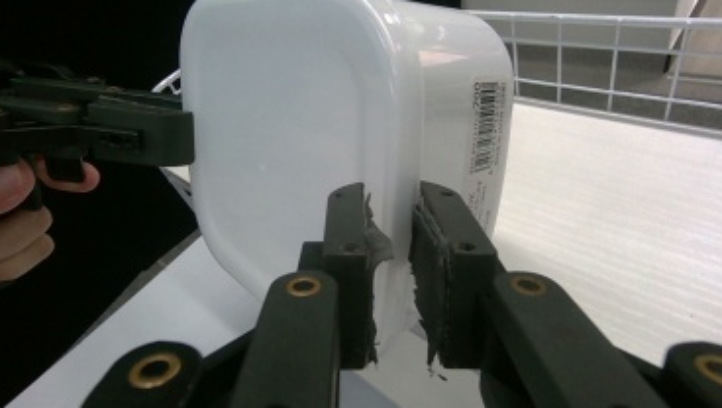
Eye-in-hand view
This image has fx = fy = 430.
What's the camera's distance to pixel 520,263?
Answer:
It's roughly 17.7 centimeters from the lens.
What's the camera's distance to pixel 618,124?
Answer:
It's roughly 21.5 centimeters from the lens.
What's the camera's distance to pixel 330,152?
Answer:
It's roughly 14.0 centimeters from the lens.
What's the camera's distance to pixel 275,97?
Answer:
It's roughly 15.9 centimeters from the lens.
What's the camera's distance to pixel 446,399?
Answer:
It's roughly 33.0 centimeters from the lens.
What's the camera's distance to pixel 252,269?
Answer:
It's roughly 20.2 centimeters from the lens.
